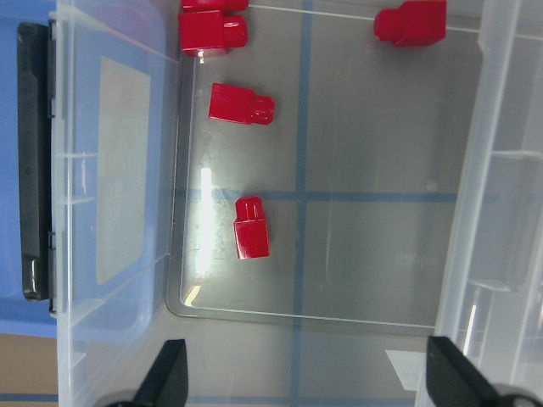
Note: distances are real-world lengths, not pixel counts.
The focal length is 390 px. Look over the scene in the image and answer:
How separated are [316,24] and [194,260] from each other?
254 millimetres

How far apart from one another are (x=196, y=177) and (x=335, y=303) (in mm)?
190

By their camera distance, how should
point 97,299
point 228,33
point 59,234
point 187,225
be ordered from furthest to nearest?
point 187,225, point 228,33, point 97,299, point 59,234

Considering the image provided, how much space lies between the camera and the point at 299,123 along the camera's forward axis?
0.38 metres

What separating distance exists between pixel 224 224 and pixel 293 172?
0.09 meters

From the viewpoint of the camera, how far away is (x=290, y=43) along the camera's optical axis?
1.184 ft

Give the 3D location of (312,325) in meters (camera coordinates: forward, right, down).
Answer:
(0.407, 0.039, 0.127)

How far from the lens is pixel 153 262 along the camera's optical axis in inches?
14.11

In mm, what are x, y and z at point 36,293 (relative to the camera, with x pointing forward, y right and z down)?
(244, -149, 57)

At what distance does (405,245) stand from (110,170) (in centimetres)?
28.5

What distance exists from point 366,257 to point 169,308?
0.21 meters

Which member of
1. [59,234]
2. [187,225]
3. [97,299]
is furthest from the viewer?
[187,225]

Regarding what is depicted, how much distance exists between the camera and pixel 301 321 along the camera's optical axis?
40.6cm

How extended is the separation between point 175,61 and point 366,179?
0.21 metres

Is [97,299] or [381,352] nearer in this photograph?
[97,299]

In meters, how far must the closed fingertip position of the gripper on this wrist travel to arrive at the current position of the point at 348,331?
0.27

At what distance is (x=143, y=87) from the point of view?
0.29 metres

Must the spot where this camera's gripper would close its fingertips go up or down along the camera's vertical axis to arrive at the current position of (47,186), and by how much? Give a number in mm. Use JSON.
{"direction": "up", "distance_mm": 69}

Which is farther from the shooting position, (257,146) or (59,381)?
(257,146)

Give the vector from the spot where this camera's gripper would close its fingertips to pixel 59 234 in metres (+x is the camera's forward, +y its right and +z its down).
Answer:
(0.056, -0.131, -0.041)

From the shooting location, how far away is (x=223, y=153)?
0.38 metres

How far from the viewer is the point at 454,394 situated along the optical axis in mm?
122

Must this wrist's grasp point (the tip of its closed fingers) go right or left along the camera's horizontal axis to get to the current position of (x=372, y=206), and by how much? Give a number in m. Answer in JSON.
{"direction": "right", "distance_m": 0.086}

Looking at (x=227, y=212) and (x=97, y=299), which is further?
(x=227, y=212)

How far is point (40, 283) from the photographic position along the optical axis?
243mm

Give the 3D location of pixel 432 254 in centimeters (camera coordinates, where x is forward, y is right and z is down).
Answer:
(39.9, 16.0, 5.3)

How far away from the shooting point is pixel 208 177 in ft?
1.26
